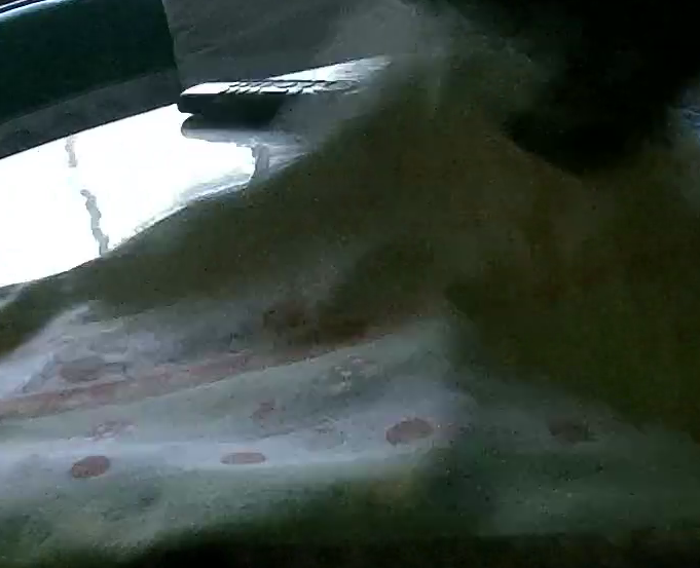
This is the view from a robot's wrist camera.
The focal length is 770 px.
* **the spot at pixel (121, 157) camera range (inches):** 18.2
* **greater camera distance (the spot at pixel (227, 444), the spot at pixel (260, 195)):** spot at pixel (260, 195)
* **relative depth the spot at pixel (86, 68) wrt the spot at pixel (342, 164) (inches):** 57.7
